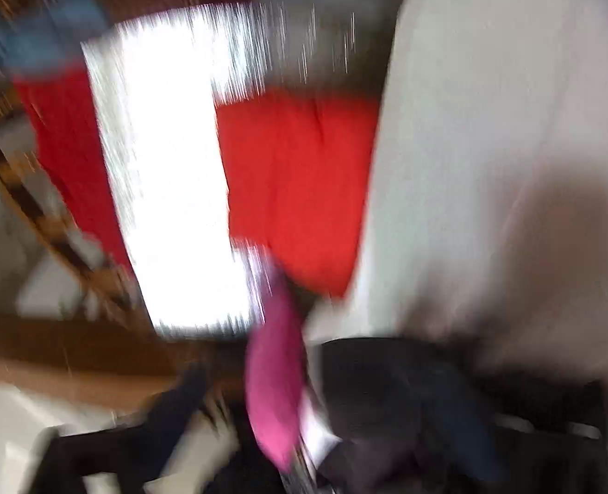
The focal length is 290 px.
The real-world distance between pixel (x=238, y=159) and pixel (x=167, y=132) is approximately 7.5 in.
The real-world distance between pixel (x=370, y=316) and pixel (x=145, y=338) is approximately 39.4 in.
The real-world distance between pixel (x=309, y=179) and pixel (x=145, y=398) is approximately 41.6 in.
